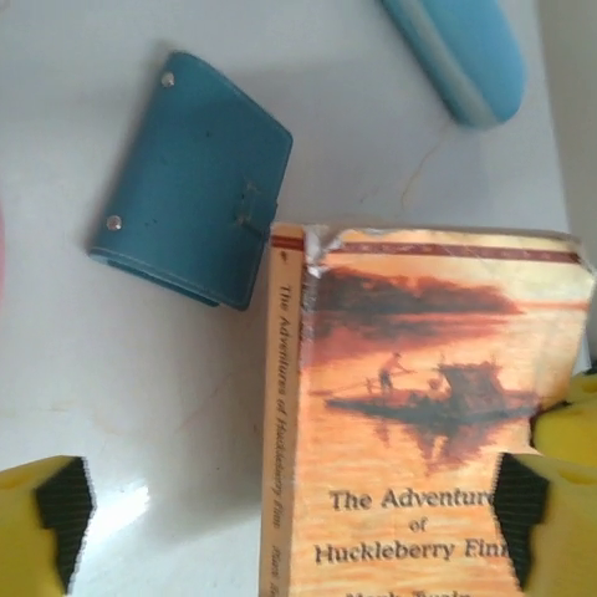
Looking at the picture, is the cover at pixel x=433, y=409 down or up from the dark blue snap wallet? Just say which.
down

Imagine someone sliding the cover at pixel x=433, y=409 over to the dark blue snap wallet. Right or left, in the image?
left

Seen in this image, does the gripper lie right or left of the light-blue pencil case at pixel x=464, y=56?
left

Does the cover at pixel x=433, y=409 lie farther from the camera than the light-blue pencil case at pixel x=464, y=56, or closer to it?
closer

If the robot picked up the light-blue pencil case at pixel x=464, y=56 and carried it over to the cover at pixel x=433, y=409, would it move up or down in the image?
down

hey, quick one: if someone slid the dark blue snap wallet over to the light-blue pencil case at pixel x=464, y=56, would it be getting closer to the camera or farther from it?
farther

